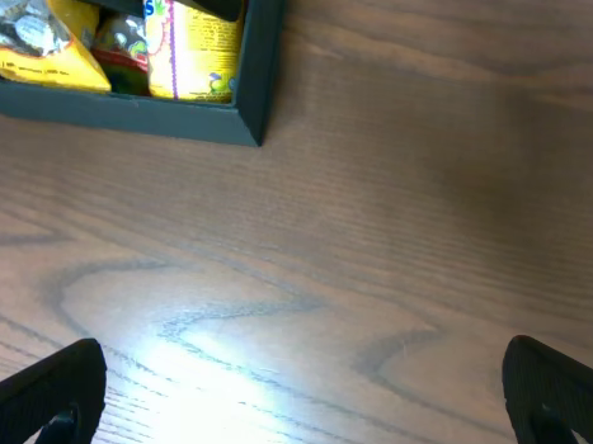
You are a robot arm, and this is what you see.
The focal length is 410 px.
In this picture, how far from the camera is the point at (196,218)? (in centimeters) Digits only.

30.0

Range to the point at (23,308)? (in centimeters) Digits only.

30.2

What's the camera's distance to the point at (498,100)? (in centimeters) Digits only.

29.5

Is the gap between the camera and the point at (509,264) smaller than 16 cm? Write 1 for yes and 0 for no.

0

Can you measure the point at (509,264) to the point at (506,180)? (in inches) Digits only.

2.3

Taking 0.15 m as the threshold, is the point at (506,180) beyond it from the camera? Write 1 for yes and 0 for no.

1

